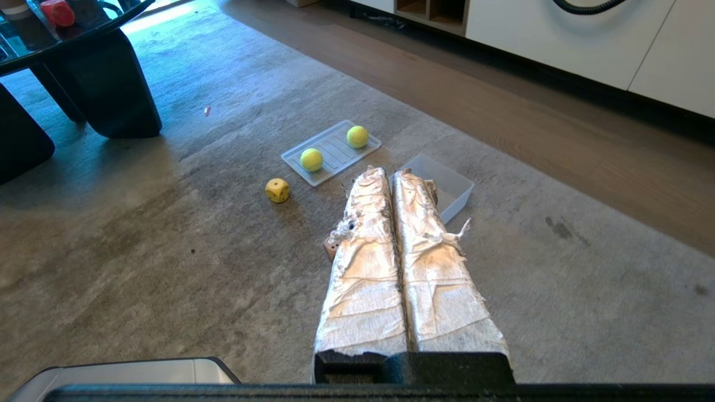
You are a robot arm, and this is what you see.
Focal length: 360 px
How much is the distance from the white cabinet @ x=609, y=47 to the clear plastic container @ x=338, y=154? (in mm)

855 mm

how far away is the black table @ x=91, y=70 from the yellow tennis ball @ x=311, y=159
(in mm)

700 mm

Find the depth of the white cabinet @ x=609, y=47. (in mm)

1042 mm

